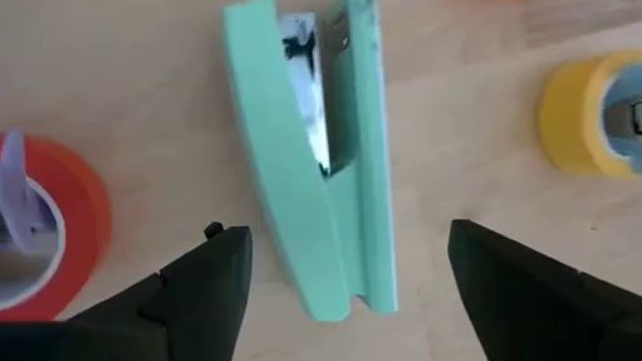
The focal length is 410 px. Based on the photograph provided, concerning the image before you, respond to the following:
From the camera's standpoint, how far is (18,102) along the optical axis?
128 mm

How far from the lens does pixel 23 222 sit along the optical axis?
108mm

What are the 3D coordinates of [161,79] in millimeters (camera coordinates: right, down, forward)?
(-58, -36, 143)

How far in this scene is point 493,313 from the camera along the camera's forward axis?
86 millimetres

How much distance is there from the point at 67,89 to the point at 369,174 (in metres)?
0.106

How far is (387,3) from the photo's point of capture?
17.3 cm

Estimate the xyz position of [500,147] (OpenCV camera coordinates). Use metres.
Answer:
(0.088, -0.016, 0.200)

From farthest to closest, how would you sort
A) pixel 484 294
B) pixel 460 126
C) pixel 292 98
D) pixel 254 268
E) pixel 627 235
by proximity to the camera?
1. pixel 627 235
2. pixel 460 126
3. pixel 254 268
4. pixel 292 98
5. pixel 484 294

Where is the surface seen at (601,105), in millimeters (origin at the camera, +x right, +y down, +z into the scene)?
(128, -35, 187)

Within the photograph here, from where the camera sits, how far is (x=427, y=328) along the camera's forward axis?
0.191 m

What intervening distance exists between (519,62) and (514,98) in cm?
1.8

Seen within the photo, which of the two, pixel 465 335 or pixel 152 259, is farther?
pixel 465 335

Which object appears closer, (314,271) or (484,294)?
(484,294)

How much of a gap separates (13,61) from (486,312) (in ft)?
0.511

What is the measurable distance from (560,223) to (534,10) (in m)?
0.111

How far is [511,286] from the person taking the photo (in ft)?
0.259

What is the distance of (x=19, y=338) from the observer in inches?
1.35

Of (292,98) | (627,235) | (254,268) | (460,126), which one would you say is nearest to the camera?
(292,98)

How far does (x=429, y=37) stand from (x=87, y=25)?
138mm

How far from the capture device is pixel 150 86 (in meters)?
0.142

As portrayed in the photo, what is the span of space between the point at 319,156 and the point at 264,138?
0.021 meters

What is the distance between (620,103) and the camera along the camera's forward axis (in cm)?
18.8
